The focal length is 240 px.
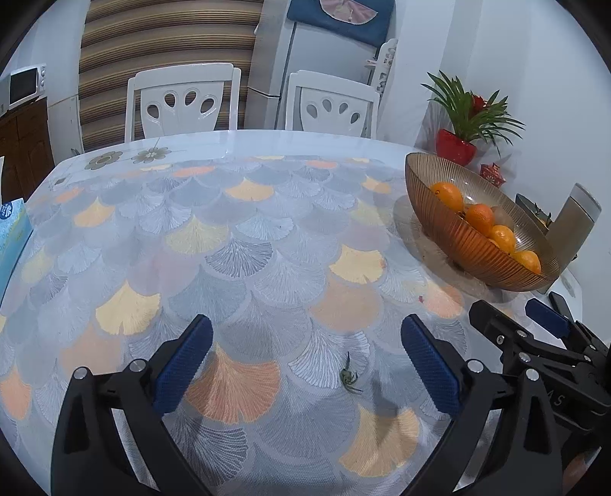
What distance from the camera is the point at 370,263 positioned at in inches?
8.41

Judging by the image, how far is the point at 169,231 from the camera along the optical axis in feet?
0.63

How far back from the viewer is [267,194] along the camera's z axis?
0.876 ft

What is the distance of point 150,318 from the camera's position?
5.12 inches

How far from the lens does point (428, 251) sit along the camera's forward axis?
24.8 cm

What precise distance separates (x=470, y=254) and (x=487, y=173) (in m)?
0.64

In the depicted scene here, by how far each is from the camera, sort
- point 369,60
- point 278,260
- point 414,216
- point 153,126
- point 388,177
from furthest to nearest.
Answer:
point 369,60 > point 153,126 > point 388,177 > point 414,216 > point 278,260

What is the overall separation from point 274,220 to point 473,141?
0.89 metres

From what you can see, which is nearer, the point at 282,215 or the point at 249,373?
the point at 249,373

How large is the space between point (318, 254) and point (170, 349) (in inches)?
5.99

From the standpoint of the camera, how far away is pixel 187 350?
0.08 meters

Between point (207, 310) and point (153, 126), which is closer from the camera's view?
point (207, 310)

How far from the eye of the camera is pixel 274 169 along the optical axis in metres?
0.31

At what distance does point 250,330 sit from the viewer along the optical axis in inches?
5.64

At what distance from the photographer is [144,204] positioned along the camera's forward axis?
210 millimetres

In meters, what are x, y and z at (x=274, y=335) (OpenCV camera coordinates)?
(-0.020, 0.056, 0.145)

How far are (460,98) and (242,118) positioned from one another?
4.520 feet

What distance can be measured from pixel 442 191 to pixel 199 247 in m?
0.29

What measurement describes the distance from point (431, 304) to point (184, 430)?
0.695ft

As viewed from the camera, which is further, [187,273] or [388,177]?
[388,177]

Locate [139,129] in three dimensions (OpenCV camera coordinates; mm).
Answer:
(-544, -393, 561)

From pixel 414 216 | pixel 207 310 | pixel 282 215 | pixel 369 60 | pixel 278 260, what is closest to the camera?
pixel 207 310

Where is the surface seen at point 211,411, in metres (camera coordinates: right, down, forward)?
(-0.052, 0.089, 0.099)
